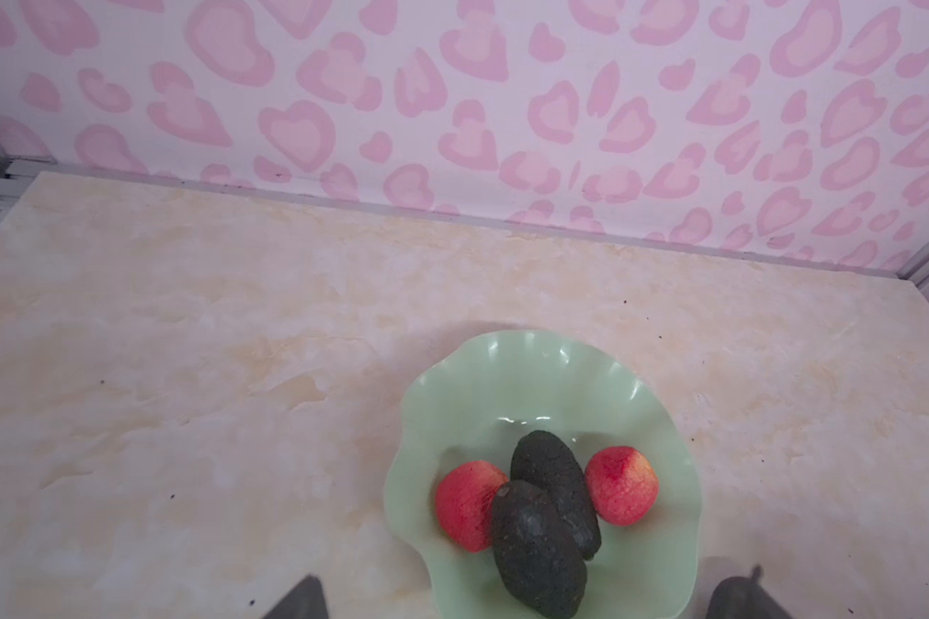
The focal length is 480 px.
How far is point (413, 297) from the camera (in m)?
0.478
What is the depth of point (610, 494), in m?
0.343
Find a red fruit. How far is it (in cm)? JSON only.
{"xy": [471, 483], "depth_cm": 32.0}
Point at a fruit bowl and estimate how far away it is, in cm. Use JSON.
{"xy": [519, 382], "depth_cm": 40.5}
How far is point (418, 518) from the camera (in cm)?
31.1
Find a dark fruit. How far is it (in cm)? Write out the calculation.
Position in the image: (537, 557)
Endpoints: (498, 568), (571, 535)
Size in the image = sqrt((571 - 498)^2 + (568 - 535)^2) = 80 px
True size ≈ 4.8 cm
Depth = focal length * true size / size in the image = 480 * 4.8 / 80 = 28.8 cm
